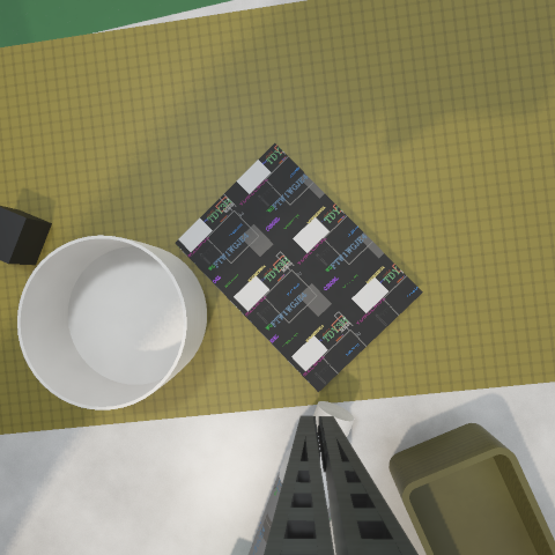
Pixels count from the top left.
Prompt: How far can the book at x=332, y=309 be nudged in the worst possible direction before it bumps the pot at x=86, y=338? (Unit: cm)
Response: approximately 0.7cm

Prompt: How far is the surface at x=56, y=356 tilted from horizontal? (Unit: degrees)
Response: approximately 89°

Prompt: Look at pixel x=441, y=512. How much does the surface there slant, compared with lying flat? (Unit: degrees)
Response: approximately 0°

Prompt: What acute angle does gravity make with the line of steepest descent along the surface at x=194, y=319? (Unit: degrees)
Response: approximately 1°

